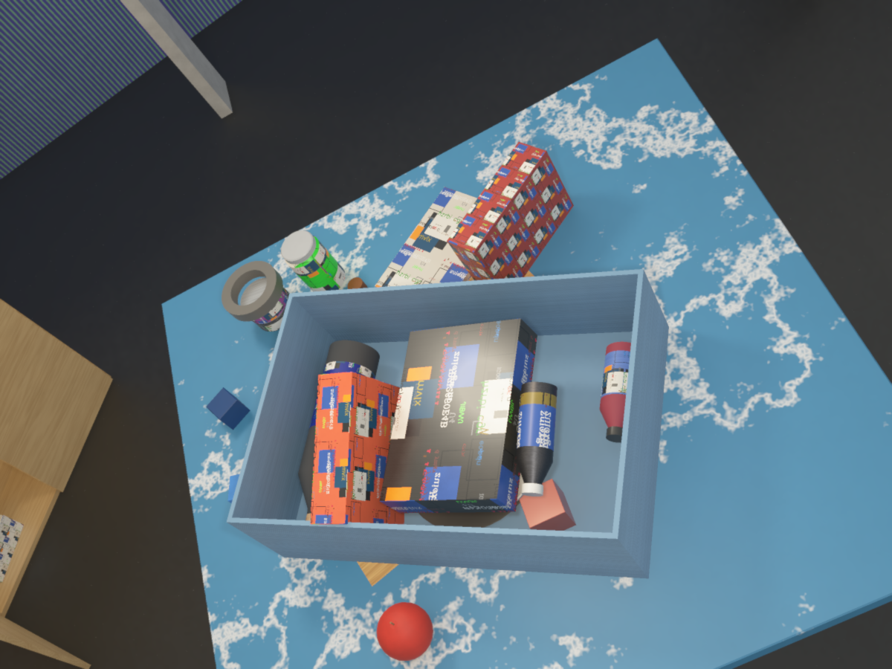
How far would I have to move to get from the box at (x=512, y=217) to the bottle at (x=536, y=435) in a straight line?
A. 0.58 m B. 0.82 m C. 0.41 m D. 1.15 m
C. 0.41 m
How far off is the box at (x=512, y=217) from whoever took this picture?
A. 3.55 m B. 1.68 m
B. 1.68 m
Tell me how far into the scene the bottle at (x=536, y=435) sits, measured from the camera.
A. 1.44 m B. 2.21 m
A. 1.44 m
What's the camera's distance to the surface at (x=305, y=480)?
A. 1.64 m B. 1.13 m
A. 1.64 m
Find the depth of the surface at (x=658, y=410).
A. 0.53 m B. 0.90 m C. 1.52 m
C. 1.52 m
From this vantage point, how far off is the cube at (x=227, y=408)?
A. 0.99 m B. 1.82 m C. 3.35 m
B. 1.82 m
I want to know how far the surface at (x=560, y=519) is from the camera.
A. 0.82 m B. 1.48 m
B. 1.48 m
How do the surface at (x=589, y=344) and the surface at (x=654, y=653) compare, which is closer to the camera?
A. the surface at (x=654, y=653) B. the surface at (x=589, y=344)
A. the surface at (x=654, y=653)
